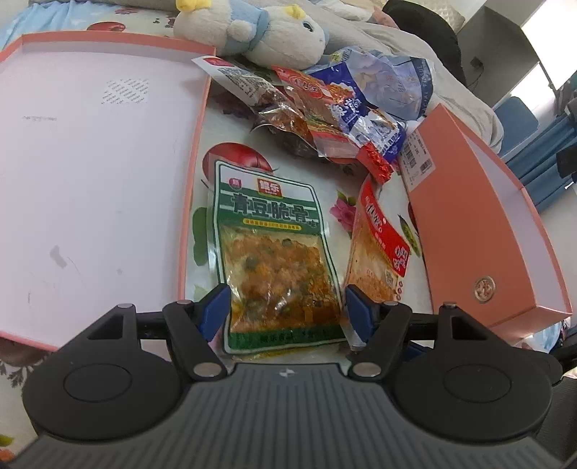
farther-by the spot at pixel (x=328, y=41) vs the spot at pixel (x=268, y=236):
22.0 cm
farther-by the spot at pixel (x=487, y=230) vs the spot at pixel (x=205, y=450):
18.4 cm
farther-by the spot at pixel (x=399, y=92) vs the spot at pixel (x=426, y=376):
33.9 cm
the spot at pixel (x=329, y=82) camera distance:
37.0 cm
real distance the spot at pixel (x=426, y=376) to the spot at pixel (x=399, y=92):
45.6 cm
